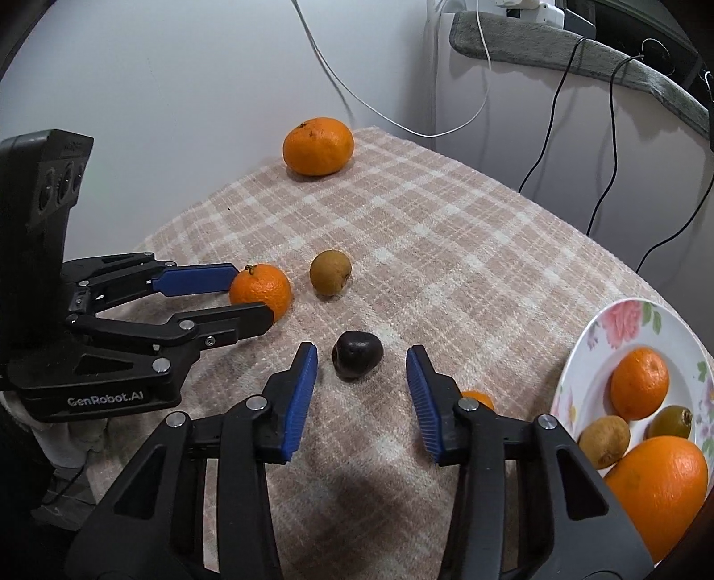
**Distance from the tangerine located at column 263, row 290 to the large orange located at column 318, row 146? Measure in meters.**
0.157 meters

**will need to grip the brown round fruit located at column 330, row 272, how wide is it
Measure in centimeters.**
2.4 centimeters

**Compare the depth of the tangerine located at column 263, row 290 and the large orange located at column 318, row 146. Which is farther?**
the large orange

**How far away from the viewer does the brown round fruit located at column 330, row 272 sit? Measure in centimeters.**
15.7 centimeters

